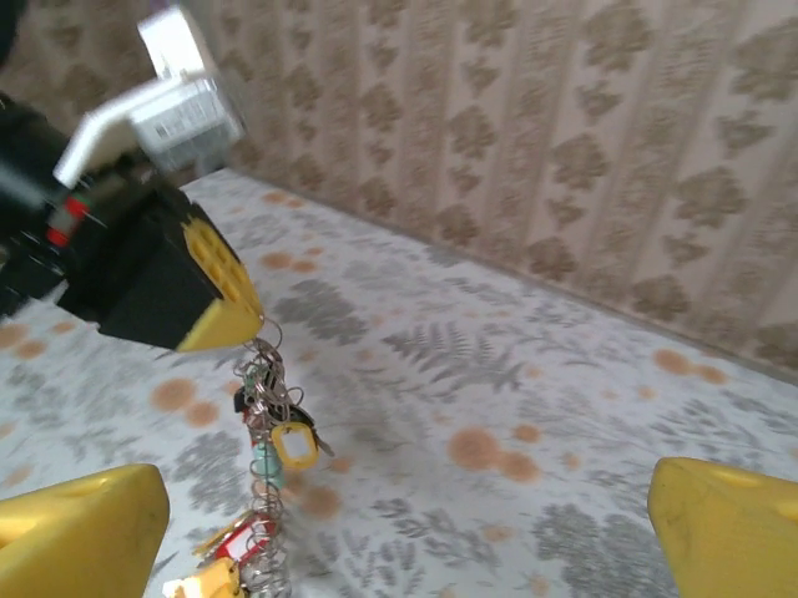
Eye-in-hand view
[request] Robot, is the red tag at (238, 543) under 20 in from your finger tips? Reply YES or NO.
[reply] YES
